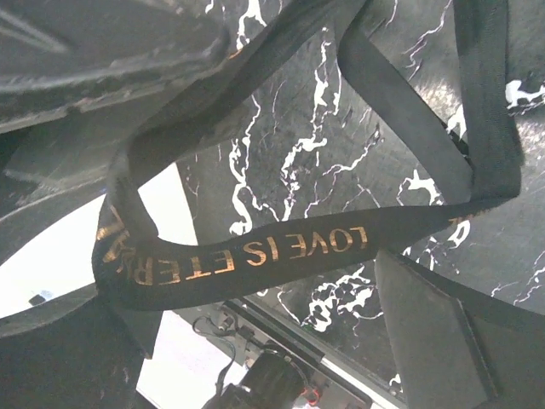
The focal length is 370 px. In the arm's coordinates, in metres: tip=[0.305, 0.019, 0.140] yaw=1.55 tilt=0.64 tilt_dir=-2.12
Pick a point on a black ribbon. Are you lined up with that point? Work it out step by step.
Black ribbon: at (157, 274)
Where the gripper would land if lowered vertically: (378, 147)
Offset right in the image ≈ -0.011 m
Offset up in the image ≈ 0.021 m (measured parallel to the ground, though from here the point appears below the landing spot)
Image right, in the arm's axes = (cos(yaw), sin(yaw)) = (cos(1.55), sin(1.55)) = (0.021, 1.000)
Image up, in the arm's axes = (-sin(yaw), cos(yaw)) = (-1.000, 0.021)
Move = offset right × image right + offset up × image up = -0.011 × (0.021, 1.000) + 0.021 × (-1.000, 0.021) = (-0.021, -0.011) m
Target = tip + move = (0.305, 0.019) + (-0.021, -0.011) = (0.284, 0.008) m
Distance to move = √((-0.021)² + (-0.011)²) = 0.024 m
Lined up (within 0.02 m)? 0.024 ≥ 0.02, so no
